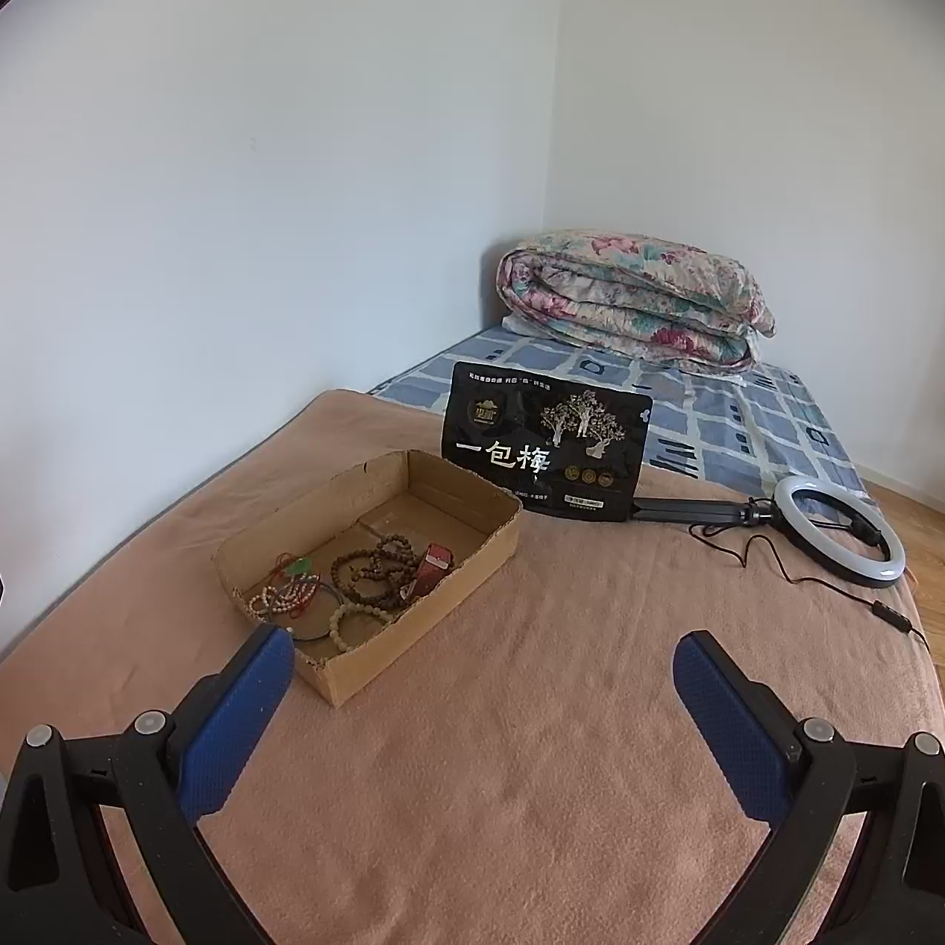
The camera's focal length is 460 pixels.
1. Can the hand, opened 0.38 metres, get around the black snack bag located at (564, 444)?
Yes
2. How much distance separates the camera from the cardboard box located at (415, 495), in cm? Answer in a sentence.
The cardboard box located at (415, 495) appears at a camera distance of 53.4 centimetres.
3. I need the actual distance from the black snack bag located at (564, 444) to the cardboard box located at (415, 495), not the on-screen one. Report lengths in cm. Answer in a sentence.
The real-world distance between the black snack bag located at (564, 444) and the cardboard box located at (415, 495) is approximately 18.2 centimetres.
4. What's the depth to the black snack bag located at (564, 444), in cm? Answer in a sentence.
Seen from the camera, the black snack bag located at (564, 444) lies at a depth of 51.7 centimetres.
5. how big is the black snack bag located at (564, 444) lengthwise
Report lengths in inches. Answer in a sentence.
The estimated length of the black snack bag located at (564, 444) is 9.1 inches.
